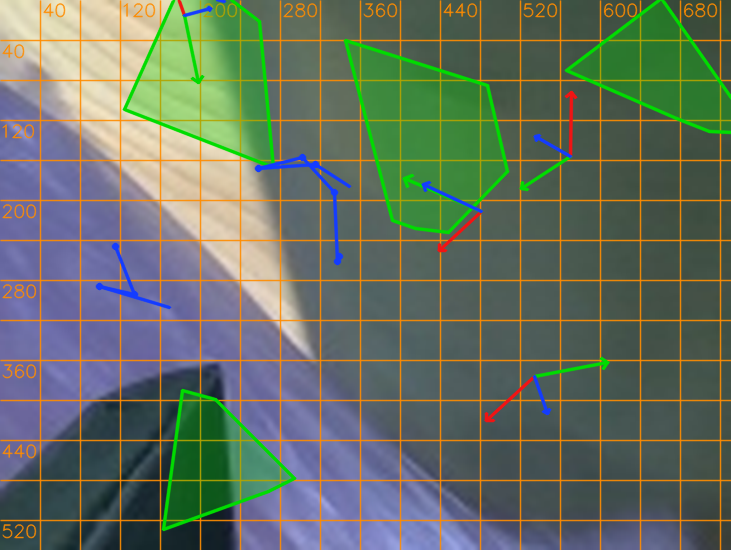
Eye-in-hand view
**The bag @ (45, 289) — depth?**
274 millimetres

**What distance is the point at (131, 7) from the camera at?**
429 millimetres

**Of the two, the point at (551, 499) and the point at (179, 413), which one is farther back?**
the point at (551, 499)

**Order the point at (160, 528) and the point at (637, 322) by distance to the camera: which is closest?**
the point at (160, 528)

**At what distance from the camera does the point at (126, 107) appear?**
375 millimetres

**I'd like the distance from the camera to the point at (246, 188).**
336 millimetres

